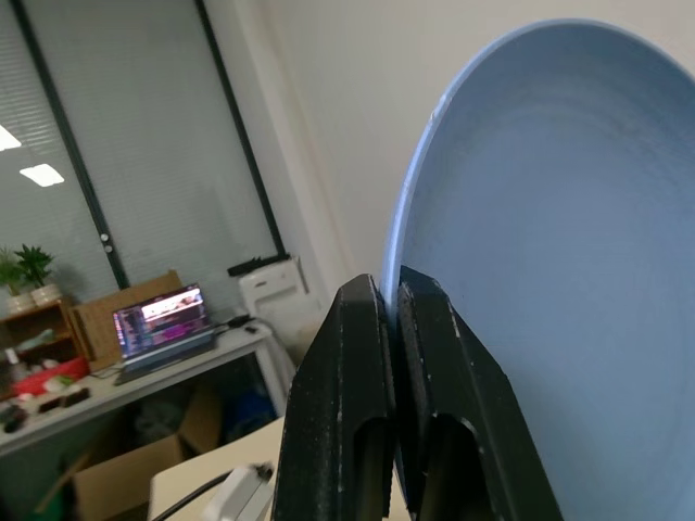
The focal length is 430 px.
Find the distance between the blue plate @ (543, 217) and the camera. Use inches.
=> Looks like 5.4 inches.
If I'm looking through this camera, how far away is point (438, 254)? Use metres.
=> 0.116 metres or so.
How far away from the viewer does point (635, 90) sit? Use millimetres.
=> Its depth is about 152 millimetres.
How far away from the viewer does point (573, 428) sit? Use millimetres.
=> Its depth is about 129 millimetres.
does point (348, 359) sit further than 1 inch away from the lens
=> Yes
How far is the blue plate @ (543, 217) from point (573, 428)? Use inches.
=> Around 2.6 inches, point to point.
